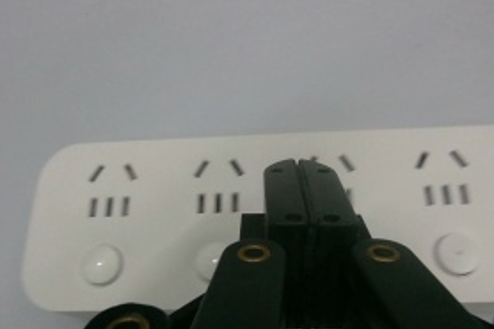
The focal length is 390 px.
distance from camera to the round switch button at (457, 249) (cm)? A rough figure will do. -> 13
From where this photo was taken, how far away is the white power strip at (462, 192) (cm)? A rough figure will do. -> 14
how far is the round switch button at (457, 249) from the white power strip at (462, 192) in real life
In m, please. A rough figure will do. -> 0.02
